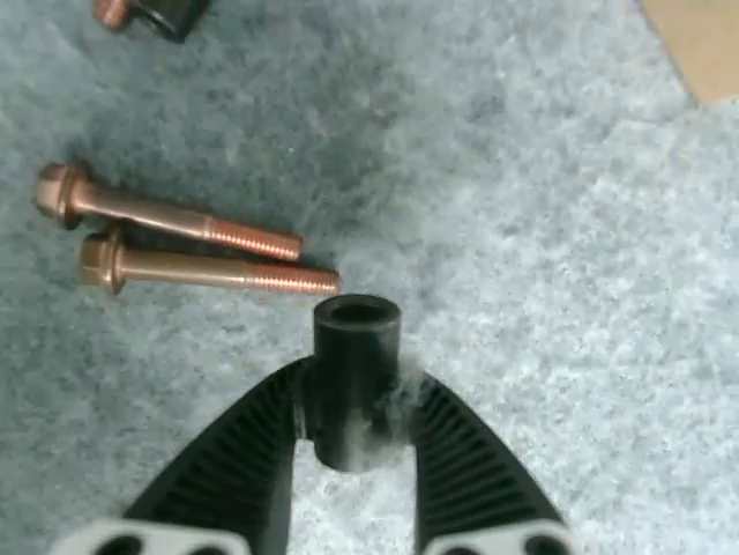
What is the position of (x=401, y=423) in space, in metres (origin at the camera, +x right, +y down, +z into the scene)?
(0.004, 0.030, 0.108)

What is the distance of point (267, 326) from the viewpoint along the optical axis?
16.7cm

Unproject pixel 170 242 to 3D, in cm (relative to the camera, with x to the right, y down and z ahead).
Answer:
(-6.5, -1.1, 16.1)

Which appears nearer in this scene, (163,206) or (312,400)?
(312,400)

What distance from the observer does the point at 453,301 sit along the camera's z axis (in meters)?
0.175

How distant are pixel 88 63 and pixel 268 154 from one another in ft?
0.190

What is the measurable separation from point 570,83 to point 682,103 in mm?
44

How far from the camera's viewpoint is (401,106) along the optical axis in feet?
0.556

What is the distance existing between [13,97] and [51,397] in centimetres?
8.9

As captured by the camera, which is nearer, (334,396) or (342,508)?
(334,396)

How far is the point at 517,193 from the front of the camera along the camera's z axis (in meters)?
0.176

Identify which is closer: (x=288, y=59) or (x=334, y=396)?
(x=334, y=396)

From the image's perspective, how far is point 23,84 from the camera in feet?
0.499

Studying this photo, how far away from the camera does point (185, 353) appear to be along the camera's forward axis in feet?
0.536

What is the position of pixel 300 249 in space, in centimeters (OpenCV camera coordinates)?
(-2.6, -0.9, 16.3)

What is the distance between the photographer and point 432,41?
0.170 meters

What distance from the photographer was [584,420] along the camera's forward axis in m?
0.186

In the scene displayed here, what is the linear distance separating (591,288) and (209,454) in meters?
0.141

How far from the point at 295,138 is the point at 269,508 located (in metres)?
0.115

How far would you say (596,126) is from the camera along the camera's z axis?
0.590 feet

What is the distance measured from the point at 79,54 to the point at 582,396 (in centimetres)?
19.6
